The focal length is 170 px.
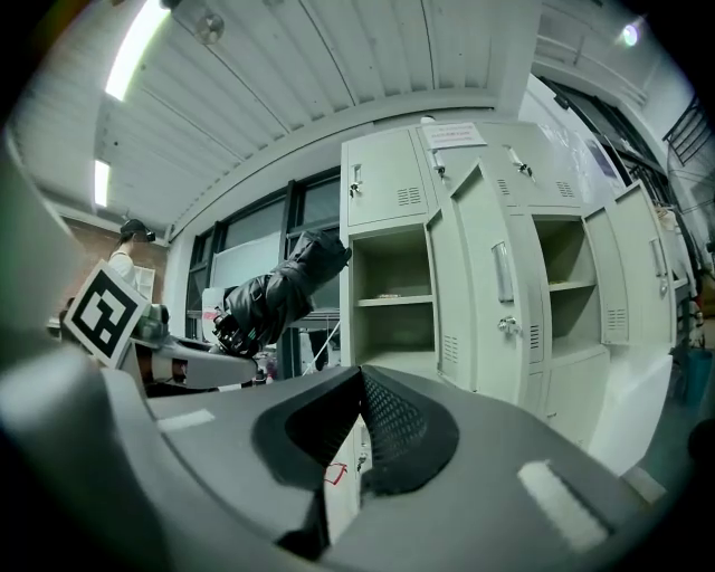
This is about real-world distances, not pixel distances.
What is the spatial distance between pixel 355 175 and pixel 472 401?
2.205 ft

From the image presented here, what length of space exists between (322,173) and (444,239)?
170.7cm

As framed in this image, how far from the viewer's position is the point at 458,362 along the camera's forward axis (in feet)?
1.016

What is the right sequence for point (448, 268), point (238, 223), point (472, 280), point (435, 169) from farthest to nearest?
point (238, 223) > point (435, 169) > point (448, 268) > point (472, 280)

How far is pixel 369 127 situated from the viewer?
1.116 metres

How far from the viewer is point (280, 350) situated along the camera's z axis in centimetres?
131.3

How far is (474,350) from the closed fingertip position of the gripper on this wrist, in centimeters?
28.1

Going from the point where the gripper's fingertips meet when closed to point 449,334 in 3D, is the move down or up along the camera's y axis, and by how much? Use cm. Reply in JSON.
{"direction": "down", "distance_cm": 6.7}

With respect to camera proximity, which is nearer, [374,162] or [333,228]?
[374,162]

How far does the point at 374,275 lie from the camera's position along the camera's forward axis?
89.4 centimetres

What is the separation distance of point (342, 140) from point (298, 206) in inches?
31.71

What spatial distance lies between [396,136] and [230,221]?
2762 millimetres

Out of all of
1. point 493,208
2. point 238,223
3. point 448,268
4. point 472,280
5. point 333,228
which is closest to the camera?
point 493,208

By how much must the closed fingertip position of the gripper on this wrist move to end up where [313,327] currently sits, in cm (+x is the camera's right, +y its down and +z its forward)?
(-36.0, 30.2, 119.5)

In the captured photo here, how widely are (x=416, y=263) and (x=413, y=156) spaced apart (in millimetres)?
488

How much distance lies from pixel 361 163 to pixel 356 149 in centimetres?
9.6

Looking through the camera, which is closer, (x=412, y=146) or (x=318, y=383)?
(x=318, y=383)

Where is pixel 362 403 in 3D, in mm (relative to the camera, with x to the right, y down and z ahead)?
(2, 79, 97)

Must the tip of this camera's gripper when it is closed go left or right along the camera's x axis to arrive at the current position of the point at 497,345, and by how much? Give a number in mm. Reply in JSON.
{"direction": "right", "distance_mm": 228}

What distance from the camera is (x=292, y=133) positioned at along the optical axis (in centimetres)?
130.3

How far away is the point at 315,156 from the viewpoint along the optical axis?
138.2cm

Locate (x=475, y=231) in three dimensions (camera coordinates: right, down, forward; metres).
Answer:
(0.214, -0.096, 0.269)

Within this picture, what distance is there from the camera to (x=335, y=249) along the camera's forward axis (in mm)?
235

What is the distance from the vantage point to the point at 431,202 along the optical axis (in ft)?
1.481

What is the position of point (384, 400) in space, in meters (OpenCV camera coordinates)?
(0.013, 0.061, 0.077)

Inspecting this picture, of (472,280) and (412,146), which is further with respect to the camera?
(412,146)

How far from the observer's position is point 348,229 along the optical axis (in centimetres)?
53.2
